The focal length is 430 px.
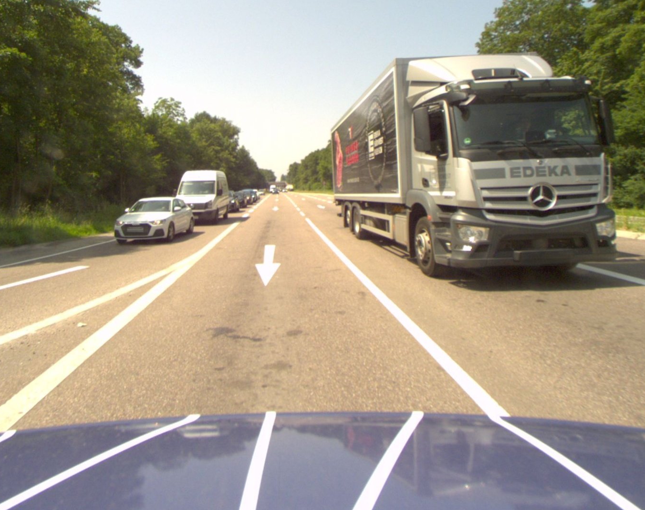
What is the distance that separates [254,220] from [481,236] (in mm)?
16970

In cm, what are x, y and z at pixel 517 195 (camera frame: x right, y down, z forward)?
(275, -89, 654)

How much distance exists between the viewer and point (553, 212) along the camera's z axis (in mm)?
6653

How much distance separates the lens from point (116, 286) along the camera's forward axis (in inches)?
304

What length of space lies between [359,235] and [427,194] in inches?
227

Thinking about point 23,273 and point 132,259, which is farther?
point 132,259

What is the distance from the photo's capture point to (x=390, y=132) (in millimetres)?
8321

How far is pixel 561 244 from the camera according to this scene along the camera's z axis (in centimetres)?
669

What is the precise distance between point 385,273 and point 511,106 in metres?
3.57

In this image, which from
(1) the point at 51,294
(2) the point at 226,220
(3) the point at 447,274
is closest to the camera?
(1) the point at 51,294

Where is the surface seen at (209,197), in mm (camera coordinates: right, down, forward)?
(-5273, -2652, 19343)

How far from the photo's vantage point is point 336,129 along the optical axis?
1465cm

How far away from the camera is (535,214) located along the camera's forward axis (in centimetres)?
657

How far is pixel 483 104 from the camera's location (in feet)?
21.7

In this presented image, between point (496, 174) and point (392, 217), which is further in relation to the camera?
point (392, 217)

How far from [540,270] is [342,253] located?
198 inches

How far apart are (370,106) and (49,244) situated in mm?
11837

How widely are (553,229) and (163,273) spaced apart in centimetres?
702

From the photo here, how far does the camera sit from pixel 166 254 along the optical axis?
1146 centimetres

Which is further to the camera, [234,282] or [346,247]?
[346,247]

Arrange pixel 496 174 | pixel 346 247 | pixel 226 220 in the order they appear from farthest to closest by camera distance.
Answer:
pixel 226 220 > pixel 346 247 > pixel 496 174

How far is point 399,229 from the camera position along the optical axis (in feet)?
28.3

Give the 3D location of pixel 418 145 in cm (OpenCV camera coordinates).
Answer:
(145, -171, 679)
